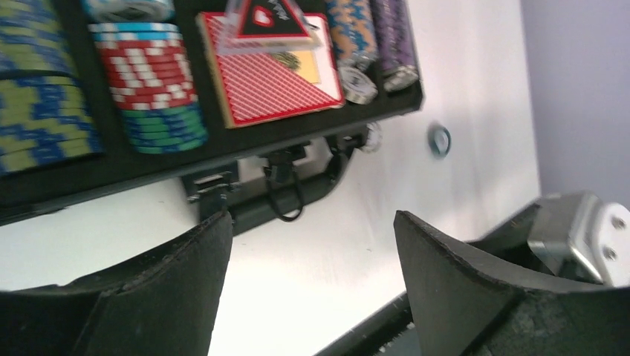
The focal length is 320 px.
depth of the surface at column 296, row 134 22.1 cm
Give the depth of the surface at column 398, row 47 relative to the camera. 27.4 cm
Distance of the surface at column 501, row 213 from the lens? 54.3 cm
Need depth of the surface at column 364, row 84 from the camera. 26.9 cm
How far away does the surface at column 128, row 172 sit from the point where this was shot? 15.9 cm
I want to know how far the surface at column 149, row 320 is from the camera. 7.4 cm
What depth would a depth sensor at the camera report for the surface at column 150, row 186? 21.1 cm
